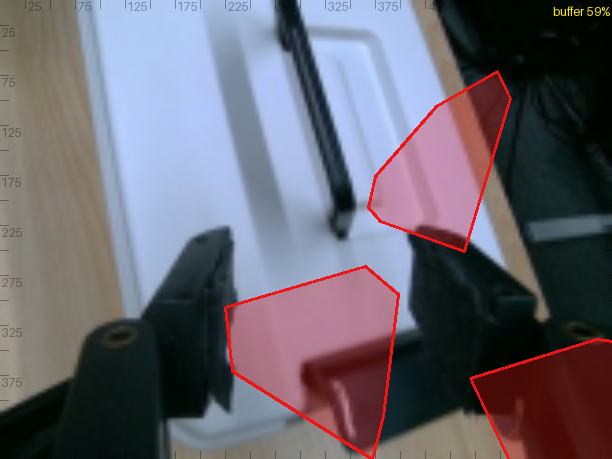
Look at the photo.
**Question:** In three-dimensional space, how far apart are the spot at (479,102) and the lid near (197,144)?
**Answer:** 148.4 centimetres.

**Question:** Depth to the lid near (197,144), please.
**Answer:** 18.6 centimetres.

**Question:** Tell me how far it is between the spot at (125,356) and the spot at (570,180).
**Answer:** 178.4 centimetres.

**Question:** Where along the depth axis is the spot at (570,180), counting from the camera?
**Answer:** 153.8 centimetres.

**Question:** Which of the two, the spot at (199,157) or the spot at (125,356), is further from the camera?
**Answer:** The spot at (199,157).

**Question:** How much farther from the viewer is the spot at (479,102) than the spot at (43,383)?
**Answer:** 121.8 centimetres.

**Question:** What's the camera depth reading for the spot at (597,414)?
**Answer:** 5.4 centimetres.

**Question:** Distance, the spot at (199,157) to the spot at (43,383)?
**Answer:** 17.8 centimetres.

